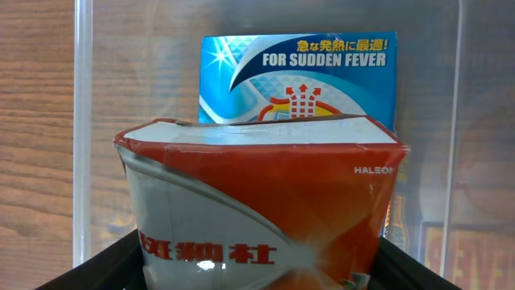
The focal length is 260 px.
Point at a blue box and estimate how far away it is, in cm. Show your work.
Pixel: (276, 76)
Edge pixels: (201, 76), (395, 81)
Size in the image = √((395 − 201)² + (81 − 76)²) = 194 px
True size ≈ 10.2 cm
Depth = focal length × true size ÷ size in the image = 260 × 10.2 ÷ 194 = 13.7 cm
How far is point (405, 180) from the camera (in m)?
0.162
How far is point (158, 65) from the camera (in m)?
0.182
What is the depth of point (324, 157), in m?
0.061
